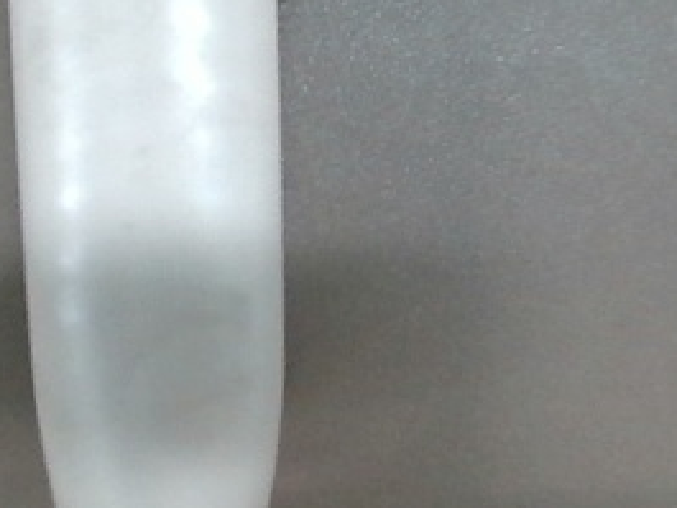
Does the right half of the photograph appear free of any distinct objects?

Yes, it does.

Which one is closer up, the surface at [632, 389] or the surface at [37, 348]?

surface at [37, 348]

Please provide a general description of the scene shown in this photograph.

The photograph is a blurry close-up in which a smooth, whitish, slightly translucent object with bright highlights extends vertically along the left side. The remainder of the view is a plain grey surface with a fine, speckled texture. A soft, dark shadow falls across the object and the surface beside it.

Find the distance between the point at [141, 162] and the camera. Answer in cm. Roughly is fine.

13

